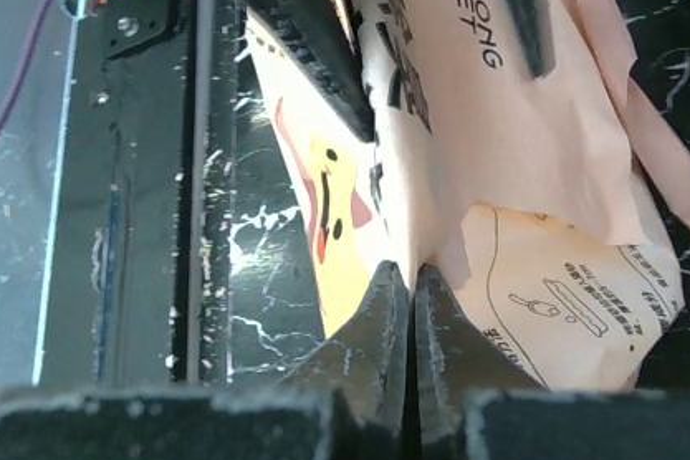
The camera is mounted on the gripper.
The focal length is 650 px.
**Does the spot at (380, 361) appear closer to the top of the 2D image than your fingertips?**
no

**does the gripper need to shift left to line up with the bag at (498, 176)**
no

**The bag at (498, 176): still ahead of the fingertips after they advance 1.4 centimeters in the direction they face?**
yes

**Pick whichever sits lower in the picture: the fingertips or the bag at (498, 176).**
the fingertips

